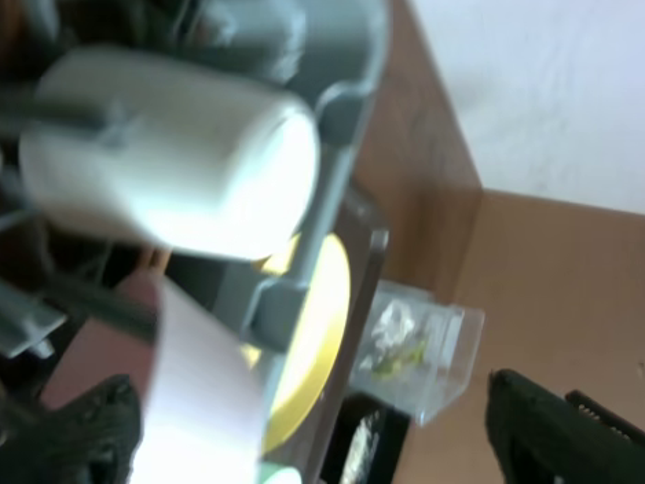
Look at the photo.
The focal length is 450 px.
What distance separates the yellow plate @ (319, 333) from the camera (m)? 0.425 m, roughly.
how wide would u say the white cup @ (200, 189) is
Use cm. Around 6.3 cm, I'd say.
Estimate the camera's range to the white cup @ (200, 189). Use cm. Close to 13.7 cm.
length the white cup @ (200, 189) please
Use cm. Looks like 9.2 cm.
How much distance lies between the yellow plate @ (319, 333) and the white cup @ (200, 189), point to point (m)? About 0.311 m apart.
